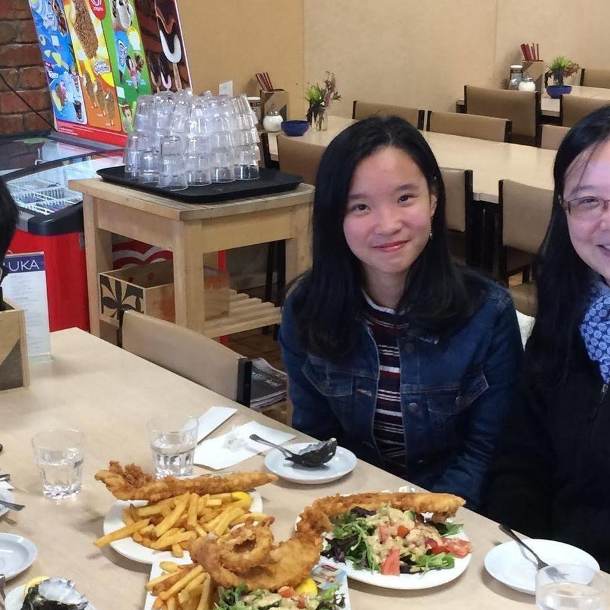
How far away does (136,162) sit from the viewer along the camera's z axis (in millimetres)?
3695

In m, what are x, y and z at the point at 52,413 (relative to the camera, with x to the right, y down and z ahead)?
(-0.48, 0.21, 2.10)

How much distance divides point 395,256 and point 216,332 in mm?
1703

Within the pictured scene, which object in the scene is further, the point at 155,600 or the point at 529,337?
the point at 529,337

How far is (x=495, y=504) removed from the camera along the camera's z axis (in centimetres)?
193

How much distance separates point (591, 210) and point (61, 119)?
11.0 feet

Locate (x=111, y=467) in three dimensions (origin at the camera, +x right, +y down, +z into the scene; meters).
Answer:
(-0.30, 0.25, 1.69)

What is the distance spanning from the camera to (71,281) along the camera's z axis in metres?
4.01

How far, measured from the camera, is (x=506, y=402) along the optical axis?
2.09 meters

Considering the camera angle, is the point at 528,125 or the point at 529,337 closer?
the point at 529,337

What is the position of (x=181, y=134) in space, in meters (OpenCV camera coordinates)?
(-0.40, -0.54, 3.60)

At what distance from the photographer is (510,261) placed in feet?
13.9

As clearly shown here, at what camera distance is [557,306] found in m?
1.93

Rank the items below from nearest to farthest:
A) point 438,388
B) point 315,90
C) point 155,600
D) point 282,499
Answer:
point 155,600 → point 282,499 → point 438,388 → point 315,90

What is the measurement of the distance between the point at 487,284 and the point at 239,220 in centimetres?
149

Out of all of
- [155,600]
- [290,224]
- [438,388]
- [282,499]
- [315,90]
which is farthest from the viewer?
[315,90]

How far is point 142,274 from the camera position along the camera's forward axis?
12.5 feet

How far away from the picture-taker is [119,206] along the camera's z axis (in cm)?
367

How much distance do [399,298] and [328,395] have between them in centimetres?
23

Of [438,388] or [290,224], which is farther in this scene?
[290,224]

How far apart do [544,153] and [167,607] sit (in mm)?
3661

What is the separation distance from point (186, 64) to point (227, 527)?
2572 millimetres

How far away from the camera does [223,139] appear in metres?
3.63
